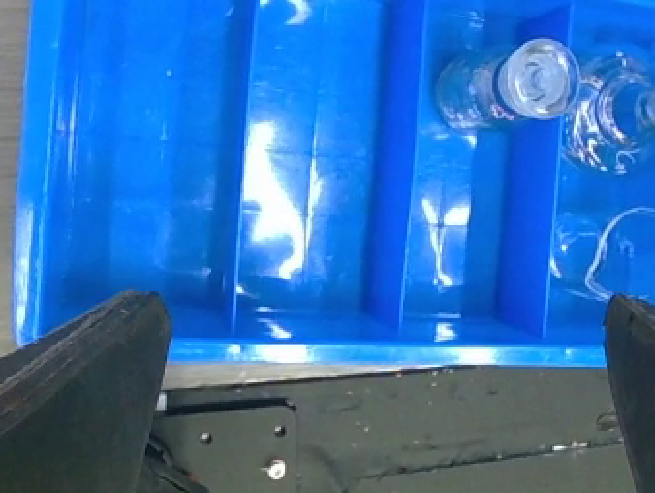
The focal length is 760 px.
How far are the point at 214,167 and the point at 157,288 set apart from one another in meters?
0.070

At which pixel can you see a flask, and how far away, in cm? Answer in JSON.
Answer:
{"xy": [624, 119], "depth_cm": 39.3}

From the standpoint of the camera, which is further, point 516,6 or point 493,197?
point 493,197

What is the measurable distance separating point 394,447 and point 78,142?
0.805 ft

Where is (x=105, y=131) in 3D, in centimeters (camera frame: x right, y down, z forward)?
(-11.3, -6.0, 40.1)

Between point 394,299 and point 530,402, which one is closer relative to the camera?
point 394,299

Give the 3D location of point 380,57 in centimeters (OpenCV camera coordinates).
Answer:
(3.0, -10.7, 42.7)

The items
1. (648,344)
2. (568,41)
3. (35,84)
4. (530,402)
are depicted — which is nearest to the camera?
(648,344)

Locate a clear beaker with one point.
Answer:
(526,82)

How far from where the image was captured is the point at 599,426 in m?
0.484

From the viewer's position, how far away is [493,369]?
464 mm

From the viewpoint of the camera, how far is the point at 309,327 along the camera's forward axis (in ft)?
1.280

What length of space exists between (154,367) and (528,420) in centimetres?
37.2

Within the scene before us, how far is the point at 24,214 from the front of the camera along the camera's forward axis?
12.51 inches

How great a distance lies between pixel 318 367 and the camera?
0.440 m

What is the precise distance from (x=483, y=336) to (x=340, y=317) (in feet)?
0.260

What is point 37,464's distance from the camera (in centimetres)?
10.1

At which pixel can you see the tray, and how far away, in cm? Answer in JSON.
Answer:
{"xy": [148, 78], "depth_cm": 40.3}

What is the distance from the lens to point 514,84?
35.3 cm

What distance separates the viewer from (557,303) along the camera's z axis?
1.444 feet
